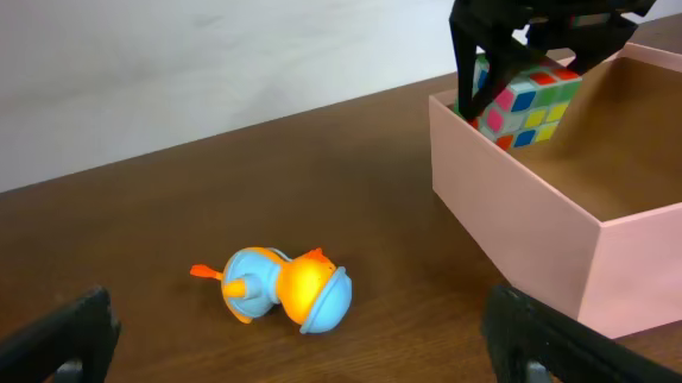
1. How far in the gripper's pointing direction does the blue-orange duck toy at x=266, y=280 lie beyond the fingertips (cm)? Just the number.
14.3
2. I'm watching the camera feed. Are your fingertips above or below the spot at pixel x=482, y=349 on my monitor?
above
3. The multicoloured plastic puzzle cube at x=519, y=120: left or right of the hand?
right
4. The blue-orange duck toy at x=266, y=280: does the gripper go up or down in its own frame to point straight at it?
down
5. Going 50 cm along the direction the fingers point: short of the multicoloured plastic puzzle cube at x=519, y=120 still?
no
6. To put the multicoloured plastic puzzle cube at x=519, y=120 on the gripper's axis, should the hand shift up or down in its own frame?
down
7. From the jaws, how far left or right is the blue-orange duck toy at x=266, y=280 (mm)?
26 to the left
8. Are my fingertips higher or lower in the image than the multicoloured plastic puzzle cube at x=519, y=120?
lower
